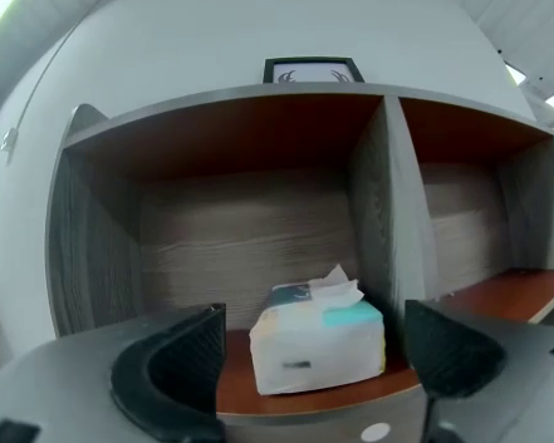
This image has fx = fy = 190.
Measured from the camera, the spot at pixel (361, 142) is 16.2 centimeters away.
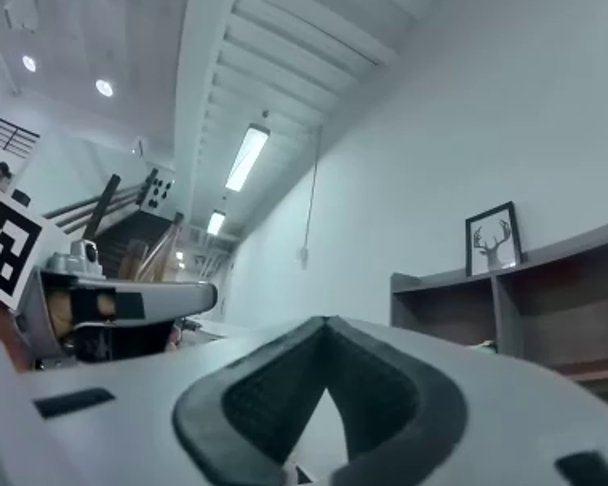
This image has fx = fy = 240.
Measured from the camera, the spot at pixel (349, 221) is 131.0 centimeters away.
